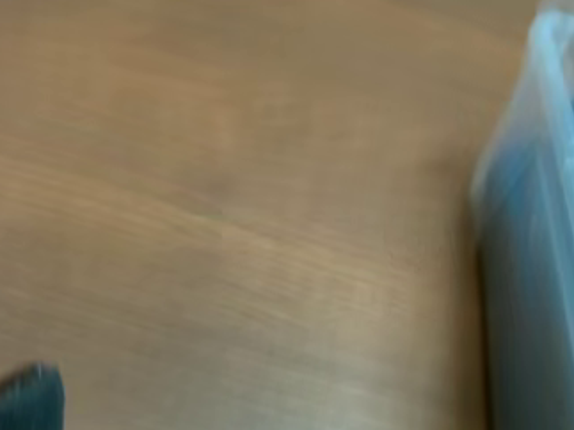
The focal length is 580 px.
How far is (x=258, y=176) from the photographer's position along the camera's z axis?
0.38 m

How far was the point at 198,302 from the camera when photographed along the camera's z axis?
1.026 feet

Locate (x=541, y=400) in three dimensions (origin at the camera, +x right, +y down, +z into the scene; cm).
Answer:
(11.5, 8.4, 25.4)

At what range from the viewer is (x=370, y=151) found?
42.2cm

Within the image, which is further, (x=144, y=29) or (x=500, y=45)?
(x=500, y=45)

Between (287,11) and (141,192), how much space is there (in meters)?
0.26

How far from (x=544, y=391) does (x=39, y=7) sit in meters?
0.43

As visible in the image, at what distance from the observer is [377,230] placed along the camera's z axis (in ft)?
1.23

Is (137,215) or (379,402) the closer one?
(379,402)

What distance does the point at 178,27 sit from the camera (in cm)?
46.8

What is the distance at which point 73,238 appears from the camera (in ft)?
1.06

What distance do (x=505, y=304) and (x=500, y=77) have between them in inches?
11.53

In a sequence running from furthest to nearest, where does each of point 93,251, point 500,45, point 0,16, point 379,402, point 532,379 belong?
point 500,45 → point 0,16 → point 93,251 → point 379,402 → point 532,379

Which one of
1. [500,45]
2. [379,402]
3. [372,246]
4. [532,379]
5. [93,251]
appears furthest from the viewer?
[500,45]

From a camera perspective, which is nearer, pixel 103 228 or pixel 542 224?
pixel 542 224

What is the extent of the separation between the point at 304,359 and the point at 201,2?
1.093ft

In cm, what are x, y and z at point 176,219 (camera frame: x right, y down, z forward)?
(-6.3, 0.2, 34.5)

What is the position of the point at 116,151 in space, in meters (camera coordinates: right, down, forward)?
(-0.105, -0.039, 0.368)

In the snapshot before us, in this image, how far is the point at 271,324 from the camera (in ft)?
1.03

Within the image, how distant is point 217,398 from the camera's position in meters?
0.28

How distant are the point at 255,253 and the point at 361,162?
0.12 m

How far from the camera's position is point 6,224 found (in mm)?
319
